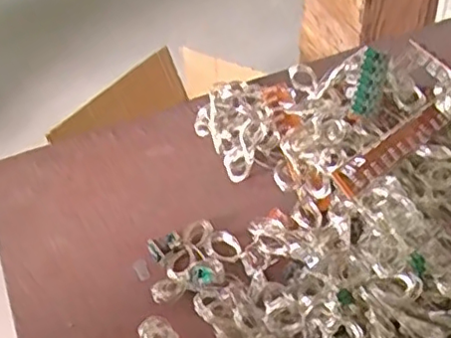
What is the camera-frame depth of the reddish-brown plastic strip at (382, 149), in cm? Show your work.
Edge pixels: (337, 188), (442, 113)
Actual span across the view ≈ 8.9 cm
Apparent span = sqrt((442 - 337)^2 + (188 - 113)^2) = 129 px
Focal length ≈ 620 px
Depth = focal length * actual span / apparent span = 620 * 8.9 / 129 = 42.8 cm
